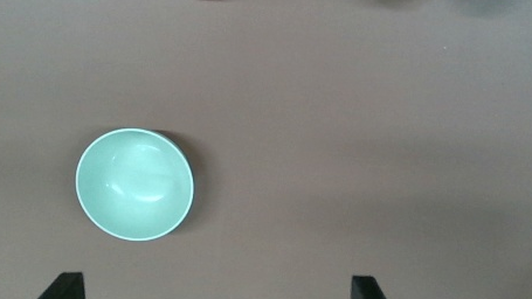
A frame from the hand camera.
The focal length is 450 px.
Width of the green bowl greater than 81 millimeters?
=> yes
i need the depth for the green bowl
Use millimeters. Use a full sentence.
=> The green bowl lies at roughly 561 millimeters from the camera.
